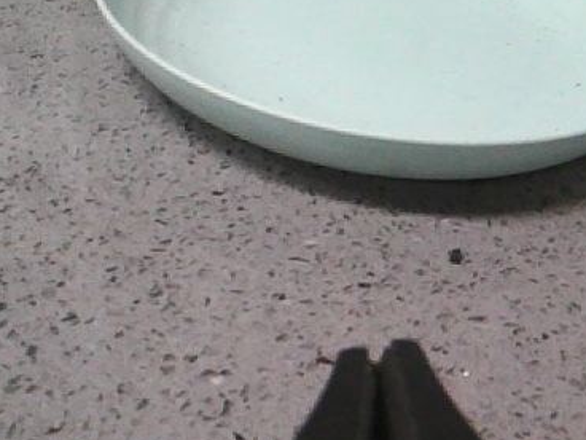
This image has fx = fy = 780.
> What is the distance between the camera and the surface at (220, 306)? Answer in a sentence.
In camera coordinates, the surface at (220, 306) has a depth of 18.2 cm.
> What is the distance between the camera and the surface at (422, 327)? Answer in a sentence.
In camera coordinates, the surface at (422, 327) has a depth of 18.1 cm.
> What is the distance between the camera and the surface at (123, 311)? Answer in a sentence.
In camera coordinates, the surface at (123, 311) has a depth of 17.9 cm.
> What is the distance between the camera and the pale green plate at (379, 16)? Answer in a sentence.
In camera coordinates, the pale green plate at (379, 16) has a depth of 29.6 cm.
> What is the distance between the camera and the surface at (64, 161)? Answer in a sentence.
In camera coordinates, the surface at (64, 161) has a depth of 21.9 cm.
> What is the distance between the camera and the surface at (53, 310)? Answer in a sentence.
In camera coordinates, the surface at (53, 310) has a depth of 17.9 cm.
